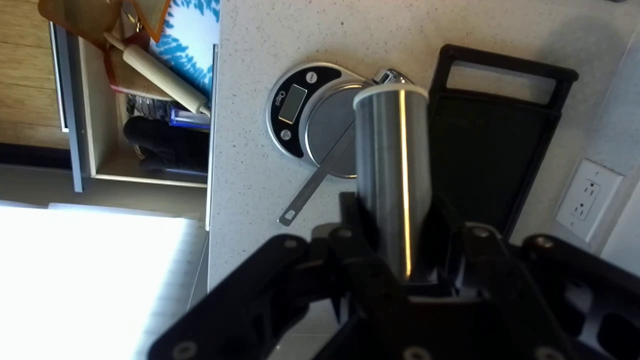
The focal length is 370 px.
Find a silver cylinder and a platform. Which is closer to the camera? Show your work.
Silver cylinder: pixel (392, 150), depth: about 15.5 cm
Platform: pixel (327, 119), depth: about 52.4 cm
Comparison: 15.5 < 52.4
Answer: silver cylinder
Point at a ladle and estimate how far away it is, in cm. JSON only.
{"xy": [320, 175], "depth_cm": 55.4}
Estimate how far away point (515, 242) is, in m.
0.71
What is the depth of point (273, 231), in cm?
62.7
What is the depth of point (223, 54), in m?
0.51
